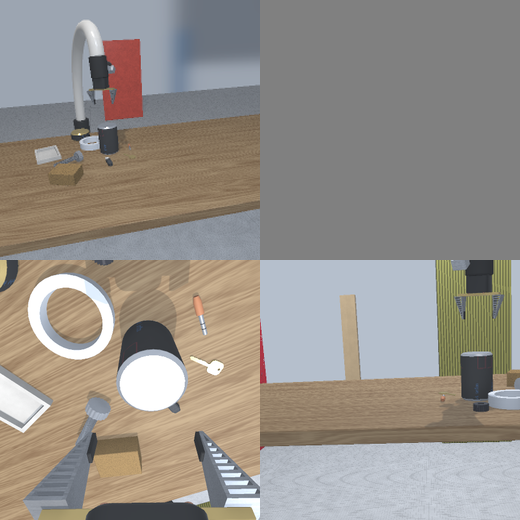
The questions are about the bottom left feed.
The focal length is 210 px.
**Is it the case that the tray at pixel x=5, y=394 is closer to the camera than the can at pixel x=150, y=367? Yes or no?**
No

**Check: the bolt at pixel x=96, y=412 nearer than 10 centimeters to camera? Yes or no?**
No

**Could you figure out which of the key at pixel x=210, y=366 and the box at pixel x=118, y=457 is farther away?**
That's the box.

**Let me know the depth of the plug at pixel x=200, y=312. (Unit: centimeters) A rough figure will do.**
Maybe 27 centimeters.

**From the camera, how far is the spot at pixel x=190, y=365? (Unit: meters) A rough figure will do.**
I'd say 0.32 meters.

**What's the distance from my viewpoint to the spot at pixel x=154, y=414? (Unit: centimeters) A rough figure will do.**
Close to 38 centimeters.

